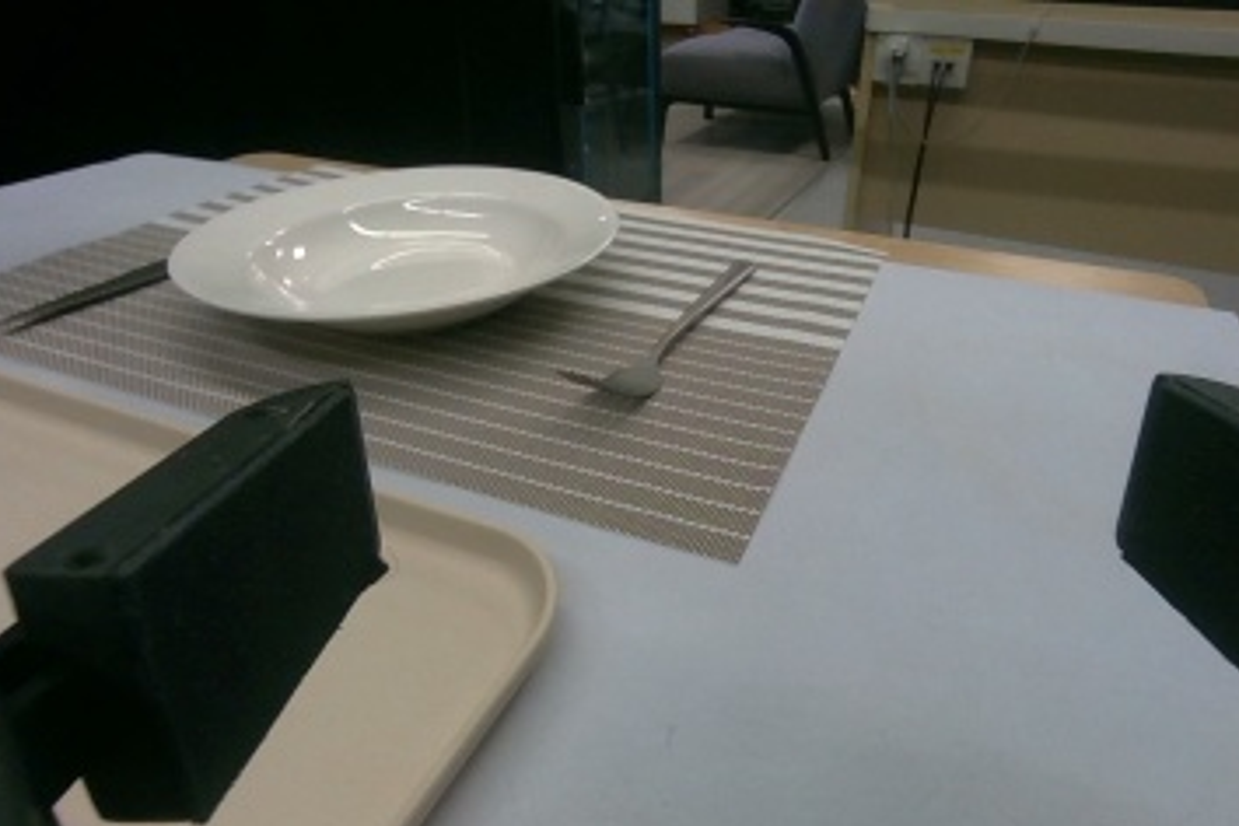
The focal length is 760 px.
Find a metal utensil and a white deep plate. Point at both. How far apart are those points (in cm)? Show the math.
Metal utensil: pixel (635, 379), depth: about 32.6 cm
White deep plate: pixel (400, 250), depth: about 43.2 cm
Offset across the image: about 16.2 cm
Depth offset = 43.2 - 32.6 = 10.6 cm
Straight-line distance = sqrt(offset across the image^2 + depth offset^2) = sqrt(16.2^2 + 10.6^2) = 19.4 cm
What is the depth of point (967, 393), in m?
0.324
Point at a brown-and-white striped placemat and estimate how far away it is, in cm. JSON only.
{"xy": [659, 467], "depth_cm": 28.0}
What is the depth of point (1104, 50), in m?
1.294
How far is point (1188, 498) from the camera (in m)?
0.083
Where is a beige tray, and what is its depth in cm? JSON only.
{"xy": [421, 666], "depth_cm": 20.0}
